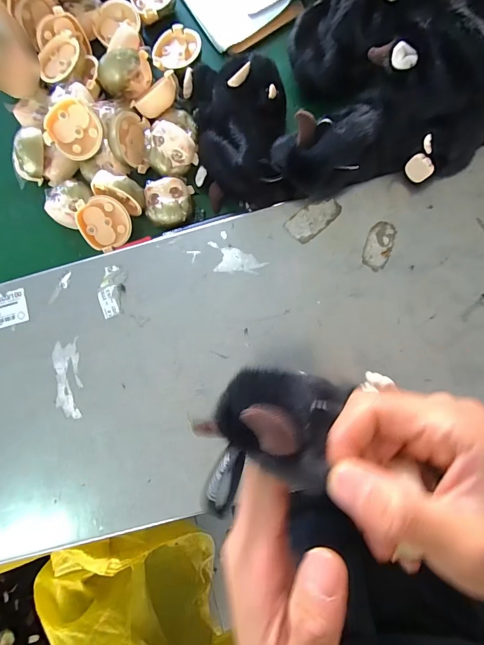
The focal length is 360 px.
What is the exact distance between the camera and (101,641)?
441mm

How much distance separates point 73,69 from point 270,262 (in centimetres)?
26.7

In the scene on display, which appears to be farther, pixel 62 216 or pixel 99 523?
pixel 62 216

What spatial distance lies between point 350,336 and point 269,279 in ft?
0.28

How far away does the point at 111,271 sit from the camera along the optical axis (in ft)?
1.08

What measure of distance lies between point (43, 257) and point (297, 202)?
25.8 cm

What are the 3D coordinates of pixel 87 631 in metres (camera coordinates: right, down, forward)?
(-0.187, 0.374, 0.436)

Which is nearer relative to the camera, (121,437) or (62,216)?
(121,437)

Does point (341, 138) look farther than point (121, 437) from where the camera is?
No

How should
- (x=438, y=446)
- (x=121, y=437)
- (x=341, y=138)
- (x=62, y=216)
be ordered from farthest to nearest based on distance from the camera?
(x=62, y=216) > (x=121, y=437) > (x=341, y=138) > (x=438, y=446)

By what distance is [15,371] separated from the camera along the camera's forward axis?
1.067 feet

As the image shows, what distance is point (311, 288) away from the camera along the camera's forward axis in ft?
1.03

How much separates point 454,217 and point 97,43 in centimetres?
39.5

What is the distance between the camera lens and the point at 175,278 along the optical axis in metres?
0.32

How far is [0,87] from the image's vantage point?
1.174ft

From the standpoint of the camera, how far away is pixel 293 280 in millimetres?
316

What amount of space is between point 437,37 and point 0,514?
500mm

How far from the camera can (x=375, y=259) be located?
312 mm

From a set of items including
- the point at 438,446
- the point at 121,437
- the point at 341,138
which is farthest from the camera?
the point at 121,437

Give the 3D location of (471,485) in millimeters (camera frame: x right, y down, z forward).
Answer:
(99, 70, 155)

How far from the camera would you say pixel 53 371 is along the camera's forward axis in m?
0.32

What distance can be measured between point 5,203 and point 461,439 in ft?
1.43

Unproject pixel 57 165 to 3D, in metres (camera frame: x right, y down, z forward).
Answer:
(-0.189, -0.160, 0.369)
